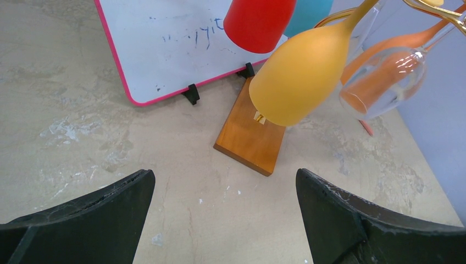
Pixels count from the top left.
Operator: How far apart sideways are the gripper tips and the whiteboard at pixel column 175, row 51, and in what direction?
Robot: Something like 9.6 centimeters left.
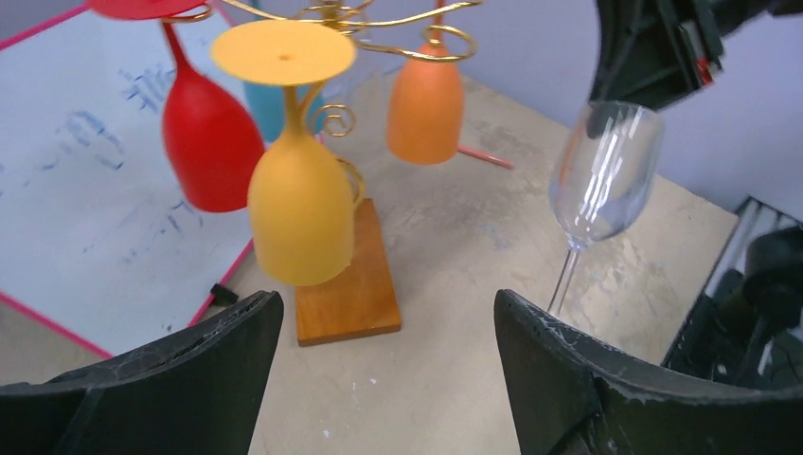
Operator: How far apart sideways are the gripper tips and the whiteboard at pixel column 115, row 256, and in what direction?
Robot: Something like 28.5 centimeters left.
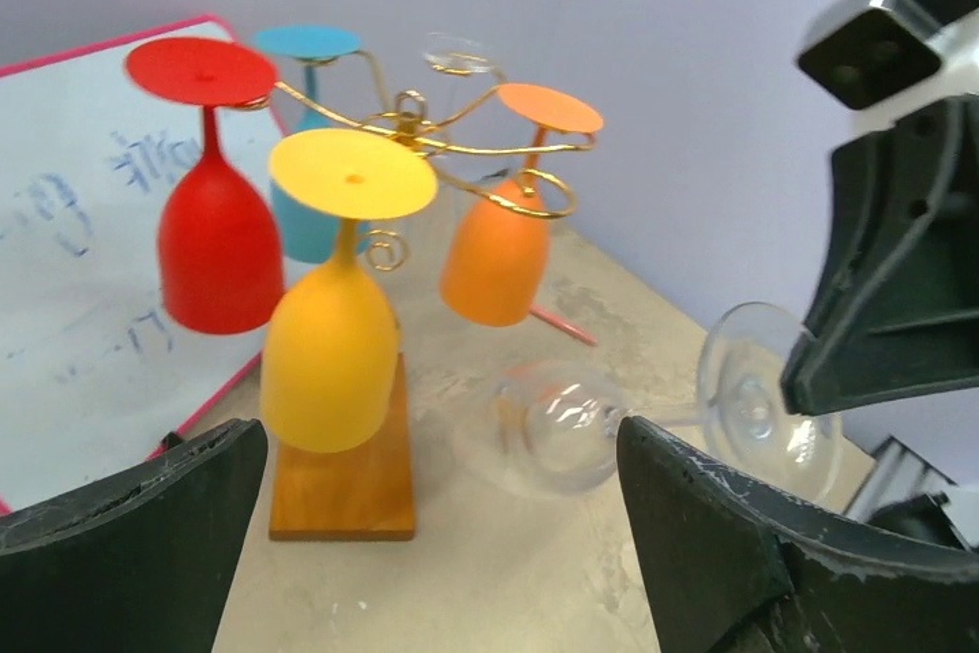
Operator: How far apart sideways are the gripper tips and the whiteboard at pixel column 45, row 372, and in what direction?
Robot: Something like 30.2 centimeters left.
